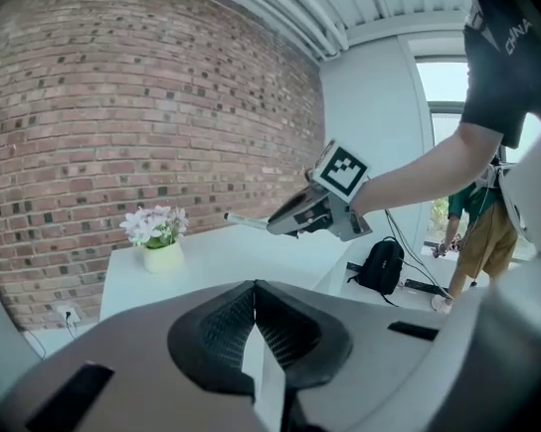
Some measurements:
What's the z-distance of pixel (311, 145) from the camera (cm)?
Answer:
I'd say 146.6 centimeters.
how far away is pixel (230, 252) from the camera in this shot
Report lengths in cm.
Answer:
56.4 centimeters.
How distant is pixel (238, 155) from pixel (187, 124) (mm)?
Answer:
Approximately 345 millimeters.
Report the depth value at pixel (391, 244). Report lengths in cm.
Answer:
The camera is 120.7 centimeters from pixel (391, 244).
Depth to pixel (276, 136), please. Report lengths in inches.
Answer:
Depth: 42.4 inches.
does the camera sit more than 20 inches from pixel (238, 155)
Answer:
yep
